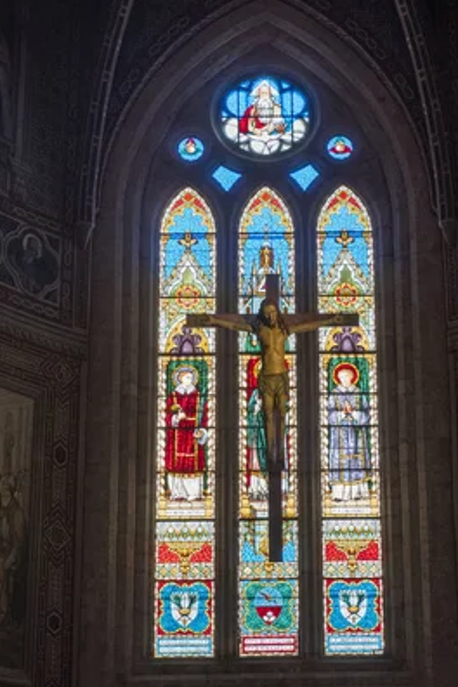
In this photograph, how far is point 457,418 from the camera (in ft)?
71.5

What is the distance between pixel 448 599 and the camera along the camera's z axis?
69.2ft

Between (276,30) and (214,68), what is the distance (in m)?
0.95

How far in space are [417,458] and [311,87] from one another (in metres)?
5.37

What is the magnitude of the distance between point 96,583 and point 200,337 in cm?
346

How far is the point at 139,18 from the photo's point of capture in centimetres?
2396

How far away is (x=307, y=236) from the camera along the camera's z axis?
916 inches

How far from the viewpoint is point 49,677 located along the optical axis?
20760 mm

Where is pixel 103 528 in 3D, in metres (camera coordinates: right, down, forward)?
(-1.46, 2.15, 21.52)

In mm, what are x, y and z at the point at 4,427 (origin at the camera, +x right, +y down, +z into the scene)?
(-2577, 966, 21271)

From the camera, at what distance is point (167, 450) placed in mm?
22310

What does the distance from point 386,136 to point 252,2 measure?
2475 millimetres

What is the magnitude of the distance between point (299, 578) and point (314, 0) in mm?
7498

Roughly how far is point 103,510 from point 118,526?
26cm

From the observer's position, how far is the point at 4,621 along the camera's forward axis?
2059 cm

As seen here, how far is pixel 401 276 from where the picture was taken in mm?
22747

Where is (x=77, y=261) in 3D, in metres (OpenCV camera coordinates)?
(-1.86, -1.01, 22.74)

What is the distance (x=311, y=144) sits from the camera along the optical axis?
23810 millimetres
